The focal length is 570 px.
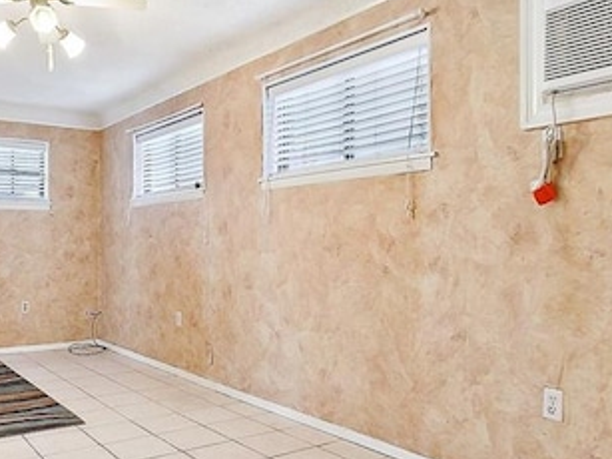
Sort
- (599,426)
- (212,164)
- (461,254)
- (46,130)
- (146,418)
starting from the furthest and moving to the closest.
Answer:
(46,130), (212,164), (146,418), (461,254), (599,426)

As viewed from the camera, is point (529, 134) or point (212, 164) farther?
point (212, 164)

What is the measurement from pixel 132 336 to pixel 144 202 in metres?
1.27

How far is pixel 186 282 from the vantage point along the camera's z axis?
451cm

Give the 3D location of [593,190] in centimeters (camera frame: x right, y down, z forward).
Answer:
(104, -14, 234)

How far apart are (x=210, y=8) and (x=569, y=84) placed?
6.55 feet

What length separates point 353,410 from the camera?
10.4 ft

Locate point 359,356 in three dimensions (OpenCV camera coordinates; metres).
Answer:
(0.27, 0.69, 3.15)

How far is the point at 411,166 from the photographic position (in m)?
2.94

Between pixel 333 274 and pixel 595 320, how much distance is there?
1.35m

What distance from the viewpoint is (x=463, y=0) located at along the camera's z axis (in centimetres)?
278

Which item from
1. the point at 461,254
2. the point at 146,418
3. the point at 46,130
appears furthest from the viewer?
the point at 46,130

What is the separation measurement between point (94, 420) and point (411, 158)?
238 cm

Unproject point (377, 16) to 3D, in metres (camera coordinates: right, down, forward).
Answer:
(0.35, -1.11, 3.15)

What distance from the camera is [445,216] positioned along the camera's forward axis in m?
2.80

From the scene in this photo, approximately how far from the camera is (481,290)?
2.65 m

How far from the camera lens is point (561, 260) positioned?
7.92ft

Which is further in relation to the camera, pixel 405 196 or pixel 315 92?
pixel 315 92

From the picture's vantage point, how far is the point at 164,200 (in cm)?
481

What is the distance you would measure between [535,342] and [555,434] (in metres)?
0.36

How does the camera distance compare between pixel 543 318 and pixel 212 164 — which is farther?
pixel 212 164

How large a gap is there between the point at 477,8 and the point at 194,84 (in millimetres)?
2412

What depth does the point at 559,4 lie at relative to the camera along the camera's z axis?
2423 mm
